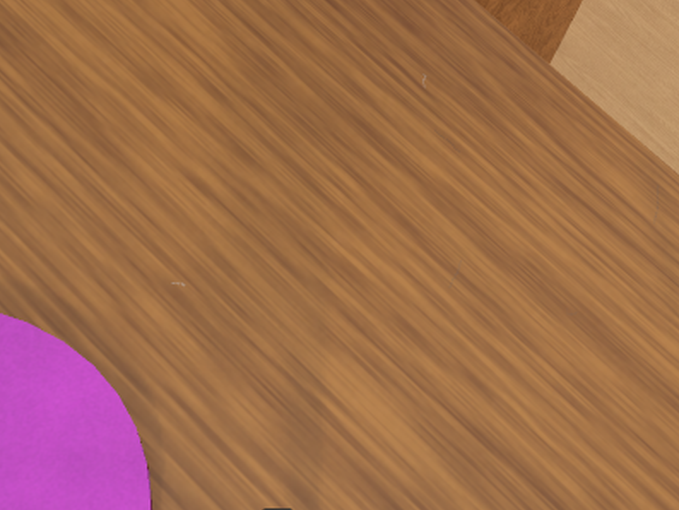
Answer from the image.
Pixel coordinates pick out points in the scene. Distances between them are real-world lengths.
Question: Measure how far point (253, 130) and point (349, 430) are from each other.
Answer: 81mm

Question: Which one's further back, point (253, 130) or point (573, 498)?
Answer: Point (253, 130)

Question: For the log: distance between point (115, 298) and point (544, 190)?
Answer: 111mm

Question: distance from camera to point (570, 125)?
Answer: 205mm

